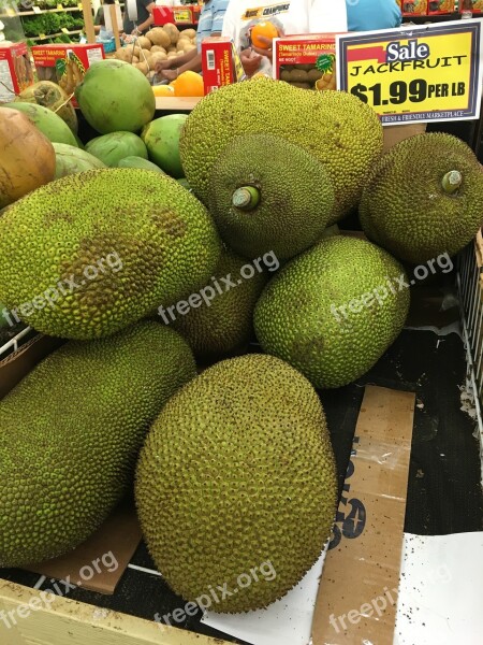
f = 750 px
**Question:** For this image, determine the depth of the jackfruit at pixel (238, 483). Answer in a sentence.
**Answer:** I'd say 3.6 feet.

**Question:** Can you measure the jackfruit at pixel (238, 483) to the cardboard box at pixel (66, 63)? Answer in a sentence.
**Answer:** I'd say 4.7 feet.

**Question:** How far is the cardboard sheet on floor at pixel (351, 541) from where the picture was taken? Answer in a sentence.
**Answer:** It's roughly 4.0 feet from the lens.

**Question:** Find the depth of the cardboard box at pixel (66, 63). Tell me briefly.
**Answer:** Close to 6.8 feet.

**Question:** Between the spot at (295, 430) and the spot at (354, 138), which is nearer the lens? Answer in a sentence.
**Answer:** The spot at (295, 430) is in front.

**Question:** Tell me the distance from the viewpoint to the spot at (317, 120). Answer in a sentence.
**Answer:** It's 4.7 feet away.

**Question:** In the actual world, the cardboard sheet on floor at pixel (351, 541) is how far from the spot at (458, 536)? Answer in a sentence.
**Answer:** I'd say 0.6 feet.

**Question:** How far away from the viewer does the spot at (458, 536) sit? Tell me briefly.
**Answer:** Roughly 4.0 feet.

